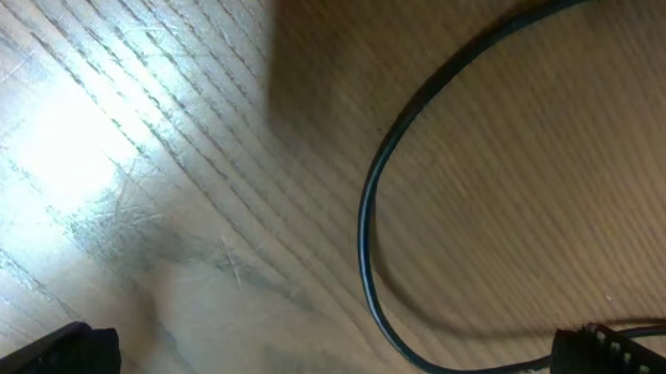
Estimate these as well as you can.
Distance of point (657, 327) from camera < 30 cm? yes
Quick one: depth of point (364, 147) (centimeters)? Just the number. 17.3
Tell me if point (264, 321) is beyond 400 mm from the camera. no
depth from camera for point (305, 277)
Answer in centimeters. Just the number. 19.7
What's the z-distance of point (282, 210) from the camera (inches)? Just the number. 7.2
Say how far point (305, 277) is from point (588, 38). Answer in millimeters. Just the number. 137
